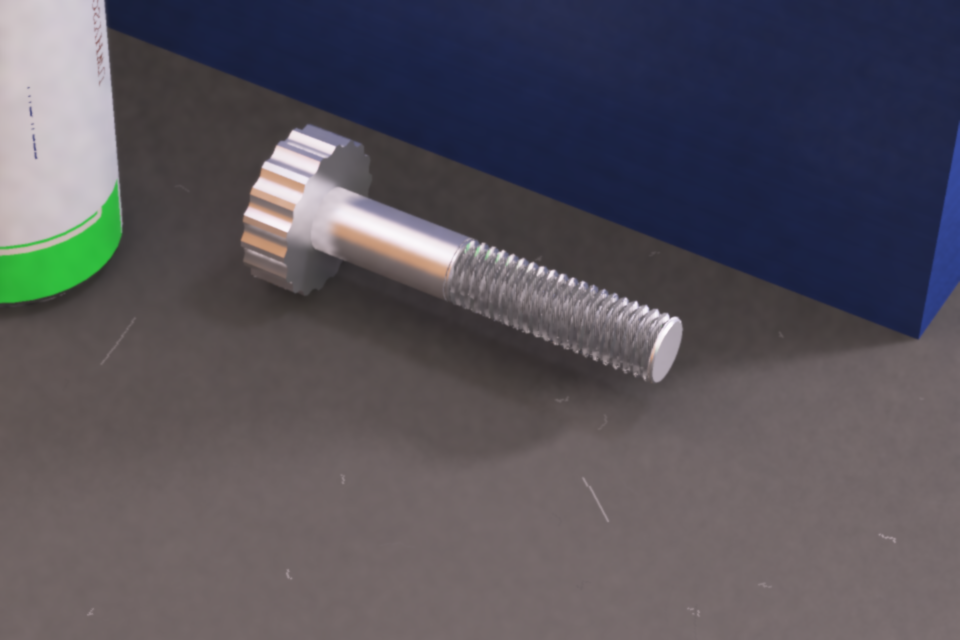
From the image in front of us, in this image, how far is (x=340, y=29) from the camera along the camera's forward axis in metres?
0.65

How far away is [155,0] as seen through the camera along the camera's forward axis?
67.6cm

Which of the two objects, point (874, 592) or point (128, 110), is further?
point (128, 110)

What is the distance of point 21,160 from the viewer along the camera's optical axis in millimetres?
574

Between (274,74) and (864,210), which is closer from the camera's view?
(864,210)

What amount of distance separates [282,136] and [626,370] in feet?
0.43

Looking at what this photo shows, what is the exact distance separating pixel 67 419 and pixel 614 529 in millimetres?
125

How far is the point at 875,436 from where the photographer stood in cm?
58.1

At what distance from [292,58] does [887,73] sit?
0.17 m

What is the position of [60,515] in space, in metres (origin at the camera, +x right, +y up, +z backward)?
(-0.090, -0.042, -0.556)

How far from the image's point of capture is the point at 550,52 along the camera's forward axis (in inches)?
24.19

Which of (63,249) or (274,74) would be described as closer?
(63,249)

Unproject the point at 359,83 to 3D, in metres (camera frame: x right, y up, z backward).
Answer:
(-0.031, 0.060, -0.654)

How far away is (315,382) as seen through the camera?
1.934 ft

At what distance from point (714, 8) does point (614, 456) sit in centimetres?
10.3

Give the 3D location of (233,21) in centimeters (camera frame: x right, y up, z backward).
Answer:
(-6.4, 7.7, -66.5)

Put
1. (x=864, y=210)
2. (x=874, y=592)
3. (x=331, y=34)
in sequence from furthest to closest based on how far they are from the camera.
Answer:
(x=331, y=34) → (x=864, y=210) → (x=874, y=592)

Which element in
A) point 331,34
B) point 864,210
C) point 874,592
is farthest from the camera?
point 331,34

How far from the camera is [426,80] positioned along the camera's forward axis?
2.104ft

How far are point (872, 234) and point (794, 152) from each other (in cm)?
2.6

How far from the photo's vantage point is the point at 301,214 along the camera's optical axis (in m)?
0.59

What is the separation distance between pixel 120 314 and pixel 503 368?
91 mm

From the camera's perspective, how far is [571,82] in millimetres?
616
